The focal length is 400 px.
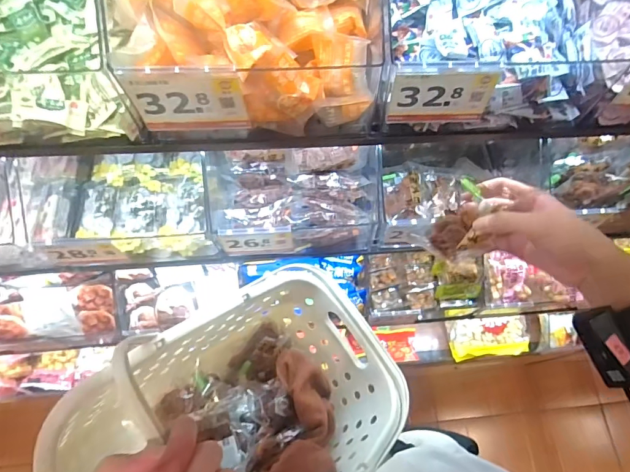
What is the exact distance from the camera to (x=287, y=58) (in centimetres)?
33.9

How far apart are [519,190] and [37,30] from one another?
52.5cm

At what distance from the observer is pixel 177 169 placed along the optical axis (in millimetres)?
658

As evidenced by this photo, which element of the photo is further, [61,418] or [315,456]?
[315,456]

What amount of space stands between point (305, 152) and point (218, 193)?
156 millimetres

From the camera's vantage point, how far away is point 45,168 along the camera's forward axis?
2.114 feet

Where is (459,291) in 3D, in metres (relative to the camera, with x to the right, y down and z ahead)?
(0.277, 0.106, 0.741)

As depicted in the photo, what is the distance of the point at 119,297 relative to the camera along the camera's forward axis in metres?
0.728

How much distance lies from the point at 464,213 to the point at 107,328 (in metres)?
0.644

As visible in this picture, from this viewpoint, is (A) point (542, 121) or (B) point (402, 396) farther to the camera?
(B) point (402, 396)

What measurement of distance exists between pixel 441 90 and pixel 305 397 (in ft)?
1.267

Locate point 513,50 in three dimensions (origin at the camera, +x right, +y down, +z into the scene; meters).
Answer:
(0.181, -0.169, 0.351)

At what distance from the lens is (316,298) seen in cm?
57.5

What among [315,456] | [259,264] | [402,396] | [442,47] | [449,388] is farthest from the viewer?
[449,388]

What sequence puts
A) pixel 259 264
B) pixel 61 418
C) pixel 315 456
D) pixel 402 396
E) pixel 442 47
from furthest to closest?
1. pixel 259 264
2. pixel 402 396
3. pixel 315 456
4. pixel 442 47
5. pixel 61 418

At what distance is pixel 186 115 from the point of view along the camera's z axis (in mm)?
366

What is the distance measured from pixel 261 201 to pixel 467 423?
1.355m

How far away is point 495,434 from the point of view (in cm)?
143.2

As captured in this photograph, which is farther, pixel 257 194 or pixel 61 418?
pixel 257 194

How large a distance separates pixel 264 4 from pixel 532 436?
1.605 metres

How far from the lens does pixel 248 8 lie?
0.354 metres

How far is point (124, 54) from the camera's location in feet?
1.072

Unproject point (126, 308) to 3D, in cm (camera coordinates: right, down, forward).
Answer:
(-32.7, 12.6, 73.0)
